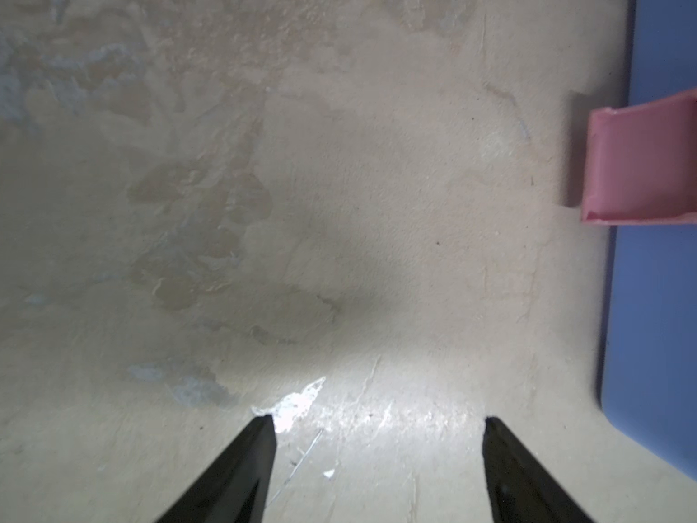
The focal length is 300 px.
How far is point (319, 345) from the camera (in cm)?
13.2
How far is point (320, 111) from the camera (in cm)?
12.5
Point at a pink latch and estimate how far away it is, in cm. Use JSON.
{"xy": [639, 164], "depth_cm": 12.8}
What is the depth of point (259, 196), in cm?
12.2
